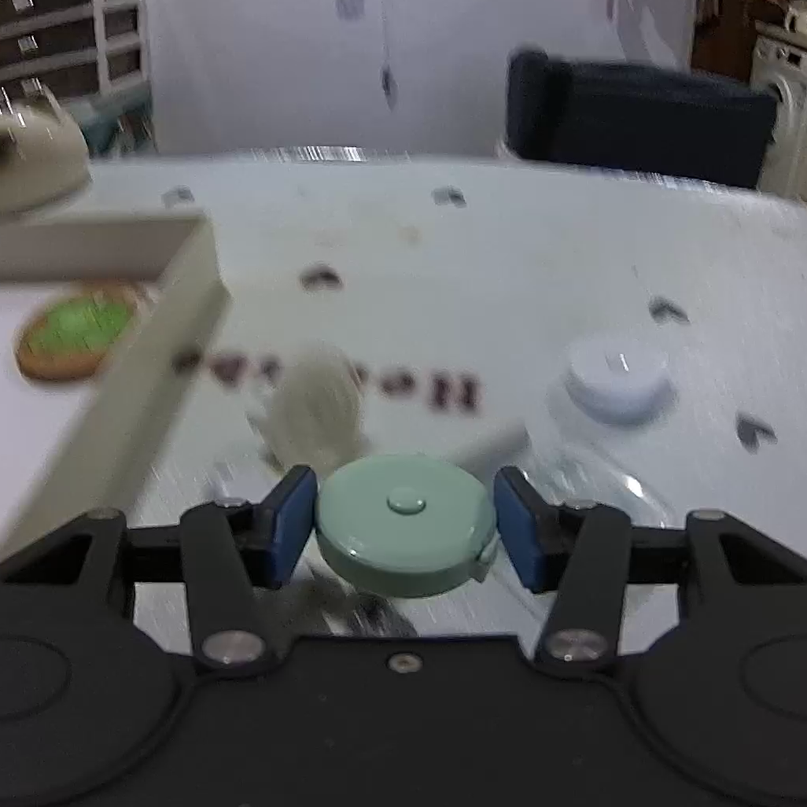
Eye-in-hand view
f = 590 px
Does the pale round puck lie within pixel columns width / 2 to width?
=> yes
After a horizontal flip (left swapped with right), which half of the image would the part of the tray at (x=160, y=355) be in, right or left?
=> right
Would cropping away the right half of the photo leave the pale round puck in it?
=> no
